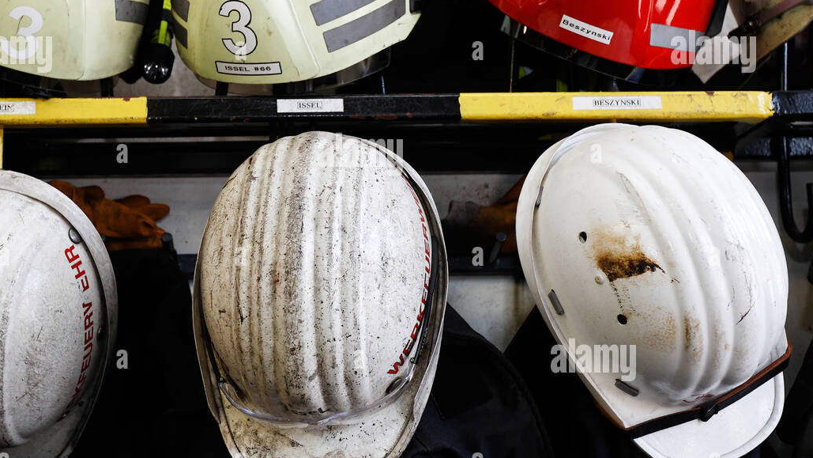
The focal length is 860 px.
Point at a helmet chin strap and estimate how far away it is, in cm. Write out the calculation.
Location: (713, 403)
Edges: (630, 436), (791, 356)
Span in pixels = √((791 − 630)² + (436 − 356)²) = 180 px
Actual span ≈ 14.7 cm
Depth = focal length × actual span ÷ span in pixels = 860 × 14.7 ÷ 180 = 70.2 cm
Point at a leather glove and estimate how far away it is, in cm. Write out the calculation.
Location: (119, 216)
Edges: (50, 185), (161, 235)
Span in pixels = √((161 − 50)² + (235 − 185)²) = 122 px
Actual span ≈ 12.7 cm
Depth = focal length × actual span ÷ span in pixels = 860 × 12.7 ÷ 122 = 89.5 cm
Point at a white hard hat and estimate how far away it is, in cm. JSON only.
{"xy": [319, 308], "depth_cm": 63.2}
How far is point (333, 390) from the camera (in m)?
0.648
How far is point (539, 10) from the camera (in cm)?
75.4
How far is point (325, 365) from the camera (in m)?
0.640
